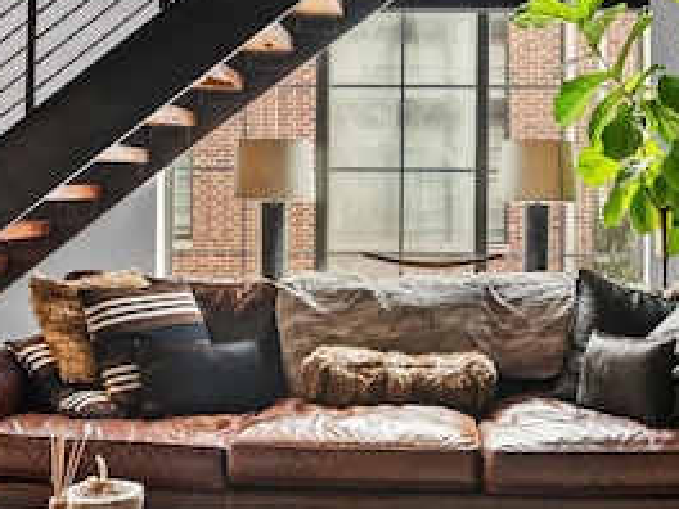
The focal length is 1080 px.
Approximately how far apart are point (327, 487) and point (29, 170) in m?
1.64

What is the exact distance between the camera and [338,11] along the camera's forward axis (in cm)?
476

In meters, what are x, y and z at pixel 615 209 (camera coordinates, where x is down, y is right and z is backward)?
(-0.19, 1.16, -4.46)

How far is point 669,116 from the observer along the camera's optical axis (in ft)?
14.1

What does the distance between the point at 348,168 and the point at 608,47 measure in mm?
1468

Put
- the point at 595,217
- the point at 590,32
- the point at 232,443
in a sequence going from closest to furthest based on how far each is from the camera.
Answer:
1. the point at 232,443
2. the point at 590,32
3. the point at 595,217

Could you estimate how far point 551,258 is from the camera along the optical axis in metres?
5.46

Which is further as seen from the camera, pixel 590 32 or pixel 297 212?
pixel 297 212

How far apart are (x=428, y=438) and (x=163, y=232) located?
2550 mm

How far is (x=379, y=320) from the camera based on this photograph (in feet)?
13.2

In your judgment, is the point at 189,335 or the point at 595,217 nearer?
the point at 189,335

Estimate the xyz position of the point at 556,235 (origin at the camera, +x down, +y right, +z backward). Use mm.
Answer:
(-98, 1102, -5419)

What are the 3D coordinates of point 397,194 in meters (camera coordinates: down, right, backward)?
(-0.31, 0.29, -5.42)

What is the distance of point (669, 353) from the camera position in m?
3.52

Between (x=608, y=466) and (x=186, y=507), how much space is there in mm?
1303

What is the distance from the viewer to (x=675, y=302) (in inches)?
155

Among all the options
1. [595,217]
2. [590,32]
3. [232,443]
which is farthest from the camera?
[595,217]

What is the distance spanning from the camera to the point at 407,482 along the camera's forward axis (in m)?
3.34

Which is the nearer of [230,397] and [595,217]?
[230,397]

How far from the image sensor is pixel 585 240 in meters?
5.41

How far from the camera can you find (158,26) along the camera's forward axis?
394 cm

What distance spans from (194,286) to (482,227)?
5.87ft

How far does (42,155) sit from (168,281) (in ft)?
2.15
